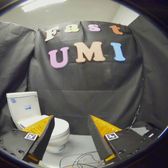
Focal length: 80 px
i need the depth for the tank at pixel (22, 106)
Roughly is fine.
543 mm.
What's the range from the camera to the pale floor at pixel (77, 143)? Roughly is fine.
675 mm.
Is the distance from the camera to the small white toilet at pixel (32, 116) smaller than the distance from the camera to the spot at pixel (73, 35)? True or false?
True.
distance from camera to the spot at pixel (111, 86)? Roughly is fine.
876 mm.
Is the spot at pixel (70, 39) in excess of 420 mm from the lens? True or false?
True.
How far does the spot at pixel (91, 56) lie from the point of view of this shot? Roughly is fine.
858 mm.
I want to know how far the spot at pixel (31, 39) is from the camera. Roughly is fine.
850 mm.
